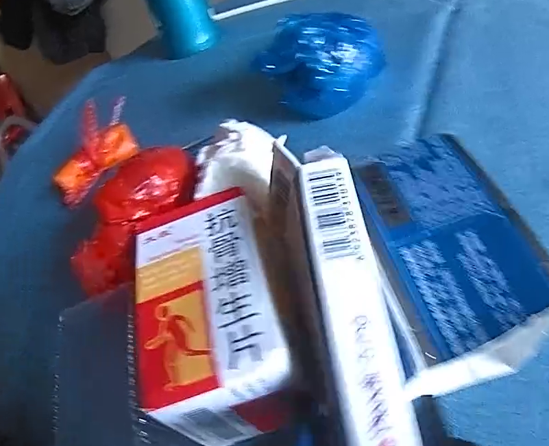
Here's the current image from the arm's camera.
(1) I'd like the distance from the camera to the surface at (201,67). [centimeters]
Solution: It's roughly 38.2 centimeters from the lens.
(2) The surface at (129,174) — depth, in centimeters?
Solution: Depth: 17.2 centimeters.
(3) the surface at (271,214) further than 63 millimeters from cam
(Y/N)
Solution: Y
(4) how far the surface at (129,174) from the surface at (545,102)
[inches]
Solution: They're about 9.2 inches apart.
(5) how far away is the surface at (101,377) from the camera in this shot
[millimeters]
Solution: Looks like 126 millimeters.
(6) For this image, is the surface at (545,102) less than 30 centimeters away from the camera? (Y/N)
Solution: Y
